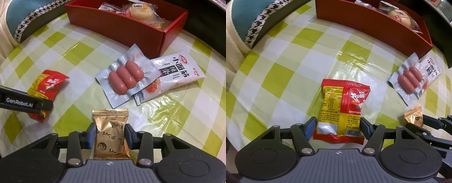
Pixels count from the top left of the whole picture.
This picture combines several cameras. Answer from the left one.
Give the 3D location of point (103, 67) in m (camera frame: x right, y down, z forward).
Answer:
(-0.018, -0.046, 0.223)

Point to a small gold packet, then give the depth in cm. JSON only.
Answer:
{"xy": [111, 136], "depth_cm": 13.5}

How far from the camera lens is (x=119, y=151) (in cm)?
12.7

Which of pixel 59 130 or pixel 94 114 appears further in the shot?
pixel 59 130

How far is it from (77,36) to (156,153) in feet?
0.986

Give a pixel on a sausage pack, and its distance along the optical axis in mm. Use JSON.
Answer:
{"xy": [124, 78], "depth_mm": 185}

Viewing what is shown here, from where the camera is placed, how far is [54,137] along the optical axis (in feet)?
0.261

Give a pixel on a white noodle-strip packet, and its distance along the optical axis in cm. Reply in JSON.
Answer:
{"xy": [178, 66], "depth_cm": 18.5}

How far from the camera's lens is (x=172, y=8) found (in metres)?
0.245

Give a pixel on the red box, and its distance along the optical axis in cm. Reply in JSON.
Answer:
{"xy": [116, 28], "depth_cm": 22.0}

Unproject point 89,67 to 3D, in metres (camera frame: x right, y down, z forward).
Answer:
(-0.045, -0.047, 0.226)

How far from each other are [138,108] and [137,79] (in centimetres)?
4.4

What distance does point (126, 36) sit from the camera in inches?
8.70

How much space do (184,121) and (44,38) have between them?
0.402 metres

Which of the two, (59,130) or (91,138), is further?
(59,130)

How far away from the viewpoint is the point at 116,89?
0.189m

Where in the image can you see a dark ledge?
(213, 26)

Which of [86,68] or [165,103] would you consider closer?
[165,103]

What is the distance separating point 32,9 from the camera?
0.234 meters

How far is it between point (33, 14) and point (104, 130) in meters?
0.369

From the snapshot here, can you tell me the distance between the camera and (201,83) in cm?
19.2

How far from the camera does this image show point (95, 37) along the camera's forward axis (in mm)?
266
